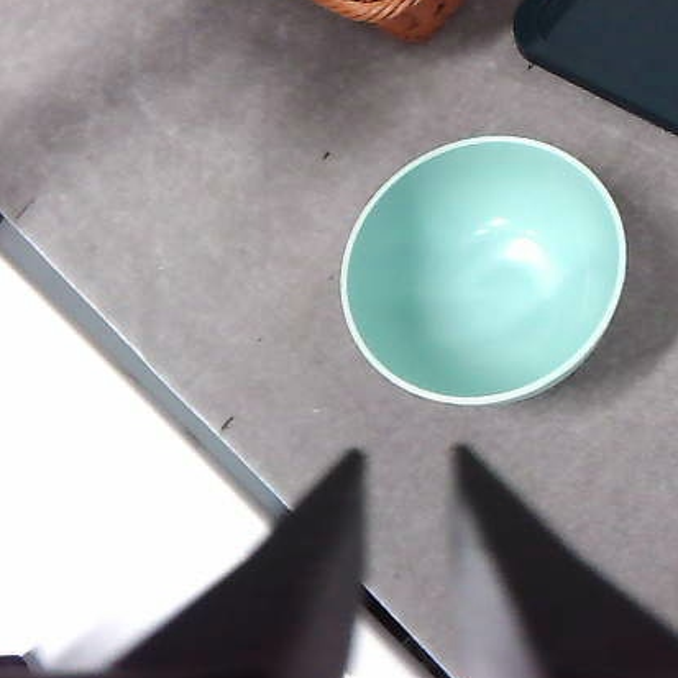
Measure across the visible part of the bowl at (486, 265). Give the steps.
Actual size ≈ 12.0 cm
Edges: (342, 270), (626, 270)
Size in pixels = 626 − 342 = 284 px
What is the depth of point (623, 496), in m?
0.307
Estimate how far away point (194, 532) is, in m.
0.362
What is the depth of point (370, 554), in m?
0.331
